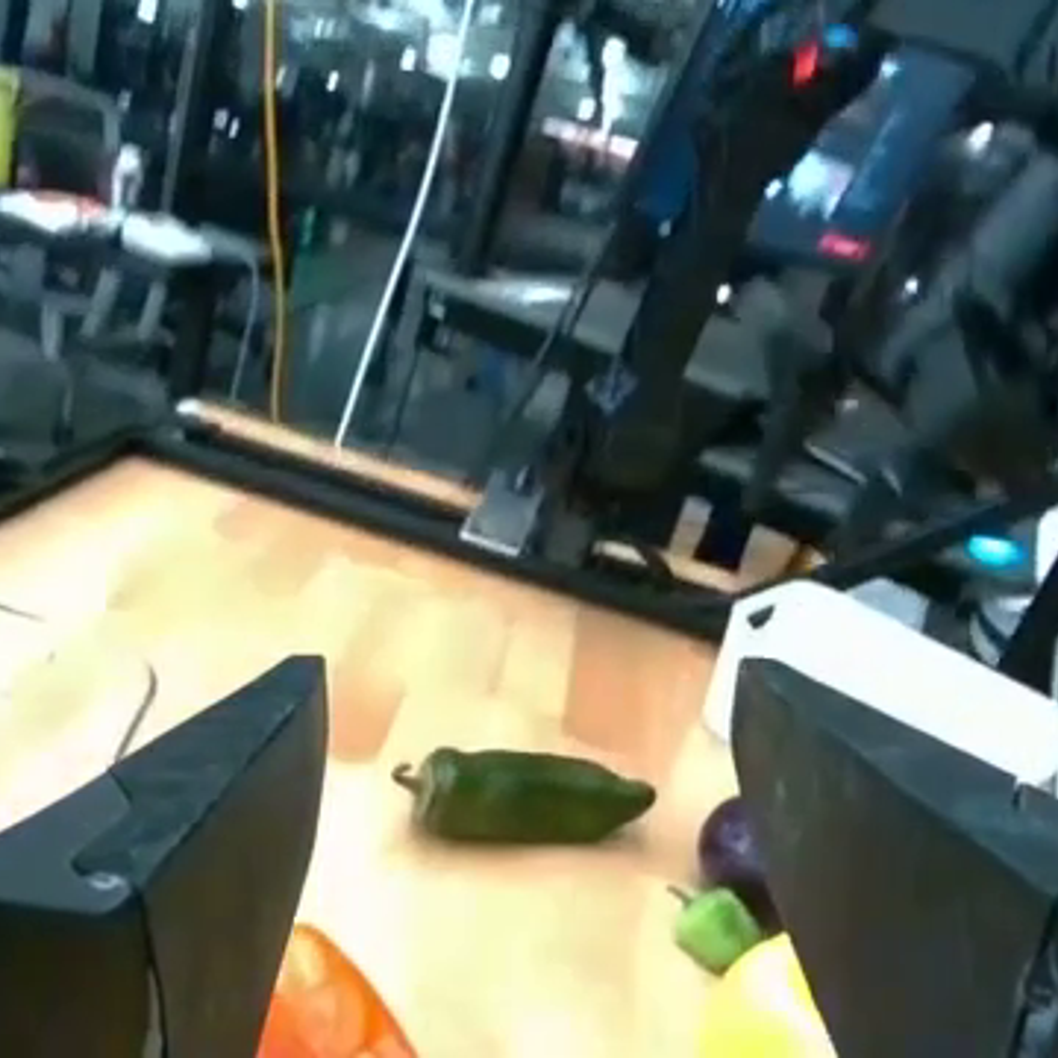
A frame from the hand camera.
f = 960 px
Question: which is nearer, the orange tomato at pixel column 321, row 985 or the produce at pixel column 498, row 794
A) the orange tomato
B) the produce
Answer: A

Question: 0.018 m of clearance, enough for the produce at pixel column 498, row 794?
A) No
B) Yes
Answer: A

